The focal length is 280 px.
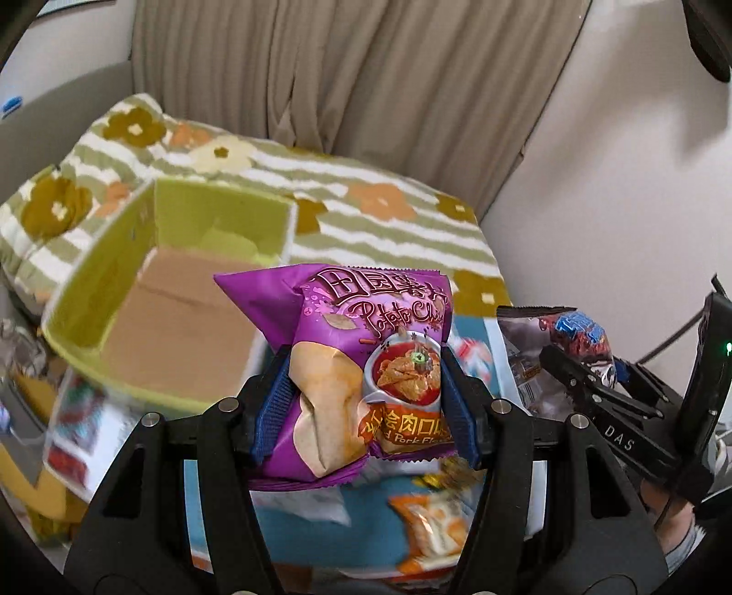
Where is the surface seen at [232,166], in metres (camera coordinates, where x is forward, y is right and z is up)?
(0.972, -0.544, 0.469)

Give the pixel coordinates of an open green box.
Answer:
(83, 293)

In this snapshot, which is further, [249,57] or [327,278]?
[249,57]

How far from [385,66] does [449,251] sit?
86.1cm

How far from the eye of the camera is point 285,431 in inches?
3.12

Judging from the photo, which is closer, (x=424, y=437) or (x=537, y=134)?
(x=424, y=437)

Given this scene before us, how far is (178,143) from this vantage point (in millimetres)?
919

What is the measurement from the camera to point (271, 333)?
118 mm

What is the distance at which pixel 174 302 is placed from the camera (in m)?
0.357

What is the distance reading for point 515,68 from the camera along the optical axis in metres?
0.893

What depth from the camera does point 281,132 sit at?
1142mm

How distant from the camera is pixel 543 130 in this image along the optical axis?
3.401ft

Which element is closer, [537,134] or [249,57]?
[249,57]

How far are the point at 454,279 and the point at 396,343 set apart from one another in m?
0.879

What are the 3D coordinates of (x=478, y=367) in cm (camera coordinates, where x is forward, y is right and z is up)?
(39.0, 16.8, -12.7)

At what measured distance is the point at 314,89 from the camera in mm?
991

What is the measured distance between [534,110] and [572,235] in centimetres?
70.5

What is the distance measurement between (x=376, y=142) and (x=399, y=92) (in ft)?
0.898
